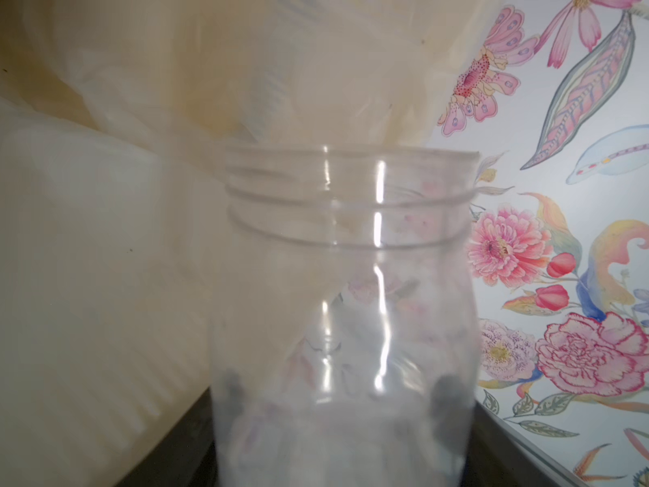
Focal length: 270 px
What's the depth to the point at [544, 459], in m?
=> Roughly 0.559m.
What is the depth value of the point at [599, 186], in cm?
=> Roughly 33.8cm.
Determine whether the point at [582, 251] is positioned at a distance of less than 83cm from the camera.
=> Yes.
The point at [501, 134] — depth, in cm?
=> Roughly 36.3cm.
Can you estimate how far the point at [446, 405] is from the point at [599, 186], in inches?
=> Roughly 16.6in.
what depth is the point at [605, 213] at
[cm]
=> Roughly 34.7cm.
